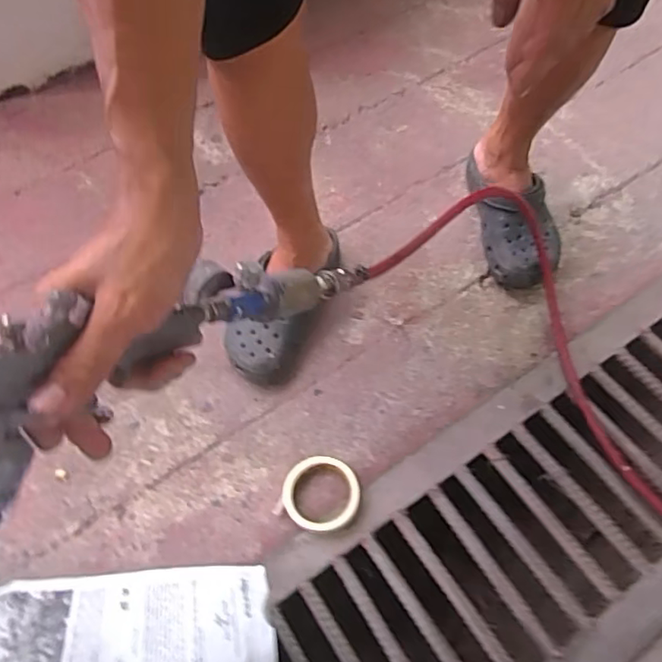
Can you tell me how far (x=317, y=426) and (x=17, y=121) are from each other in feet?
2.755

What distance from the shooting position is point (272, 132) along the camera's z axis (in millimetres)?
648

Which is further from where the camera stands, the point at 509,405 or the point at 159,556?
the point at 509,405

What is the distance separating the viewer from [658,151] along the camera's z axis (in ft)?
3.363

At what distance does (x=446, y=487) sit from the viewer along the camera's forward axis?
2.482 ft

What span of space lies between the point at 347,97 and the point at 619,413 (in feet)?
2.420

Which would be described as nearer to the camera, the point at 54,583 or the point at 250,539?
the point at 54,583

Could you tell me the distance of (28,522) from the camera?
0.748 meters

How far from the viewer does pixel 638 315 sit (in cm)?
86.7

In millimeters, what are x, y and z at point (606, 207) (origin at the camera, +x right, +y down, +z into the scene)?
(456, -204, 962)

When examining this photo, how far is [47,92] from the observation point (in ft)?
3.636

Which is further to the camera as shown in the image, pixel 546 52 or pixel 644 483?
pixel 644 483

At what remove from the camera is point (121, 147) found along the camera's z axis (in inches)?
12.54

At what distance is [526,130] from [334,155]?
0.352m

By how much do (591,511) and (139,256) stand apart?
2.222ft

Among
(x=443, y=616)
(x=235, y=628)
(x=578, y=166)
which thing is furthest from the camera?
(x=578, y=166)

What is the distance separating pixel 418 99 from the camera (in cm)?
110.8

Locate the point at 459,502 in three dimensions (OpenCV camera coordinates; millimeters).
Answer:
(166, 223, 749)

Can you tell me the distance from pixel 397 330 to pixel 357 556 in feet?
1.053

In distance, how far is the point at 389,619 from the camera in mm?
694

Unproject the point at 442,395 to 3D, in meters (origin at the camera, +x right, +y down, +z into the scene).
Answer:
(0.157, 0.091, 0.816)

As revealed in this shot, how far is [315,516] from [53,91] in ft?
3.122

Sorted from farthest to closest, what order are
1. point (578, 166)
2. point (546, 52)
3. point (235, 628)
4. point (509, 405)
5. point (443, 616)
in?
point (578, 166) → point (509, 405) → point (443, 616) → point (235, 628) → point (546, 52)
